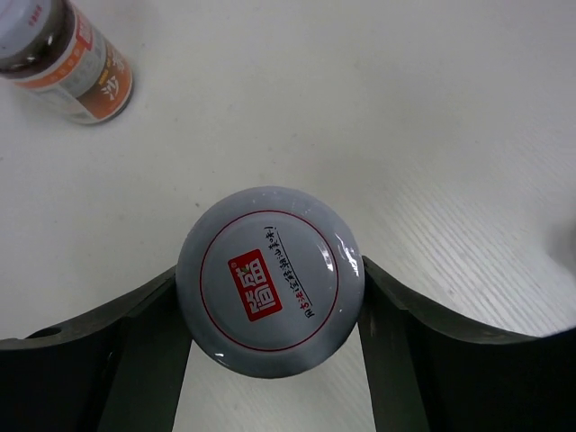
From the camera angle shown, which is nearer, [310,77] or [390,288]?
[390,288]

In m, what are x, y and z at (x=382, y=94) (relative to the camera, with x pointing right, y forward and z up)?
(0.063, 0.243, 0.085)

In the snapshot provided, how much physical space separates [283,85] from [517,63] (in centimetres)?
15.8

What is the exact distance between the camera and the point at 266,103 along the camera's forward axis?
0.821ft

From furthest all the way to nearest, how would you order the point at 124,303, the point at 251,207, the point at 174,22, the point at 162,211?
the point at 174,22 > the point at 162,211 > the point at 251,207 > the point at 124,303

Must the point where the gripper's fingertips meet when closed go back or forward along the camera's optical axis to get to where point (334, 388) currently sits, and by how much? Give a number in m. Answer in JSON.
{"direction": "forward", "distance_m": 0.068}

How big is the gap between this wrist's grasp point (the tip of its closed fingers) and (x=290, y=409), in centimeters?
12.0

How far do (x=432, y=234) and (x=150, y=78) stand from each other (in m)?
0.23

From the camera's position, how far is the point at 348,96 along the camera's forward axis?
0.24 metres

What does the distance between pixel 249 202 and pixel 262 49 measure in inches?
7.14

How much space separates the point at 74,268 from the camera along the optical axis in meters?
0.25

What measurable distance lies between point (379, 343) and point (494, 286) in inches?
5.89

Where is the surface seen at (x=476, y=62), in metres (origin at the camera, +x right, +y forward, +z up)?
(0.127, 0.239, 0.106)

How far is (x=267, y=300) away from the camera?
110 mm

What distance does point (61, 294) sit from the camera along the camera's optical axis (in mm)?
244

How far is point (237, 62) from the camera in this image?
0.845 feet

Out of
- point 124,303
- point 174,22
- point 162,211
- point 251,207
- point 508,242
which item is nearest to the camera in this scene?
point 124,303

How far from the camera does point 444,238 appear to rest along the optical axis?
224 mm

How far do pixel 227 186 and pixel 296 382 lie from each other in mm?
134

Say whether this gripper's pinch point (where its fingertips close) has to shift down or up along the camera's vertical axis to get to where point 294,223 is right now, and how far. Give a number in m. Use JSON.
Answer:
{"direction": "up", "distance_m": 0.018}

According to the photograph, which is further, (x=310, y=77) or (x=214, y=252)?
(x=310, y=77)

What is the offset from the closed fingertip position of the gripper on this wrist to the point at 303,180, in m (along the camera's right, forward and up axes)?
(0.015, 0.090, 0.045)

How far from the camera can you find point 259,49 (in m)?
0.26

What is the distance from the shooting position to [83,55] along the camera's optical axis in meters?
0.21

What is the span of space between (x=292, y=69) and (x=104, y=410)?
0.771 feet

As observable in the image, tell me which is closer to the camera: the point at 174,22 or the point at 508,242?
the point at 508,242

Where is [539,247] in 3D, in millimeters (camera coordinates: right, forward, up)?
(154, 217, -18)
